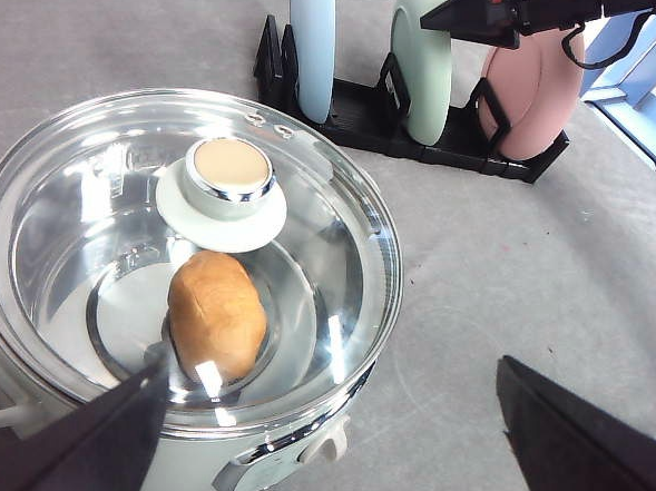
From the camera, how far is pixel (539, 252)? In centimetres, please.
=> Its depth is about 64.2 centimetres.
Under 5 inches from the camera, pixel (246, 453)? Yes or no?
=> no
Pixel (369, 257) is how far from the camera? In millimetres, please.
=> That's 357 millimetres.
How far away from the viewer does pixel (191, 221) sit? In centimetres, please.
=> Roughly 26.5 centimetres from the viewpoint.
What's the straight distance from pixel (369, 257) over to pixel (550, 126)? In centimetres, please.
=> Estimated: 39.7 centimetres.
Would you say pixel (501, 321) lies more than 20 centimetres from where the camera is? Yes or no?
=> yes
